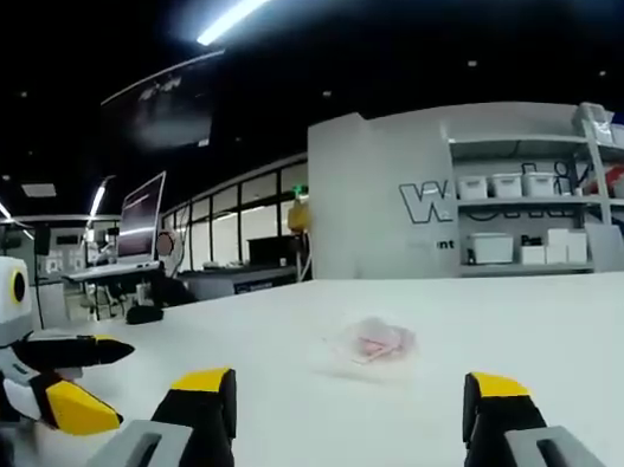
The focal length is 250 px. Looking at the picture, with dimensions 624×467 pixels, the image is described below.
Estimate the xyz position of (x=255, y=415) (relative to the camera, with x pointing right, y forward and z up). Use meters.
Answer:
(-0.052, 0.164, -0.147)

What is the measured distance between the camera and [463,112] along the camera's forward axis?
2.314 meters

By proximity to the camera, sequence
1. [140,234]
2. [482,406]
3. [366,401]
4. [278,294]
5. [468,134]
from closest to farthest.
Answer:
[482,406] → [366,401] → [140,234] → [278,294] → [468,134]

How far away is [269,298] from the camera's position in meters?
0.744

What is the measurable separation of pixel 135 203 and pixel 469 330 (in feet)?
3.036

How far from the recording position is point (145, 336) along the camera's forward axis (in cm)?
36.7

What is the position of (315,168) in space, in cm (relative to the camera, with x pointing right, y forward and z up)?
(3.4, 314.6, 83.5)

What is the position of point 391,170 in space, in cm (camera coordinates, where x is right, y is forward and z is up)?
(88.9, 272.1, 73.6)

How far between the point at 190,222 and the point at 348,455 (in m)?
5.842

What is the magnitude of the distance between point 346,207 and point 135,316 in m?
2.669

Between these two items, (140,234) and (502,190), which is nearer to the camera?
(140,234)

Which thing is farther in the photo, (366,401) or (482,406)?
(366,401)

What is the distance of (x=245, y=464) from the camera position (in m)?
0.104

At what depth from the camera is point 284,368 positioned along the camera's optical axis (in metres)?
0.260

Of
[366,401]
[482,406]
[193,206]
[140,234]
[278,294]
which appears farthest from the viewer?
[193,206]

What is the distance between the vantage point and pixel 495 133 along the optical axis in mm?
2112

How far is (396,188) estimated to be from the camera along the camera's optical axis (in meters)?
2.689

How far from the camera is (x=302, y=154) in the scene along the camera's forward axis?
3.859 metres

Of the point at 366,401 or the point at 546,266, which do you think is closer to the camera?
the point at 366,401

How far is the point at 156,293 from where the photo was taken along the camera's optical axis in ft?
2.282

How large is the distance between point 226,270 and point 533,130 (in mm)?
3816

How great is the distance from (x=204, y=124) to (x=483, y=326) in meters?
0.759

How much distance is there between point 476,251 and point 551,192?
0.946 meters
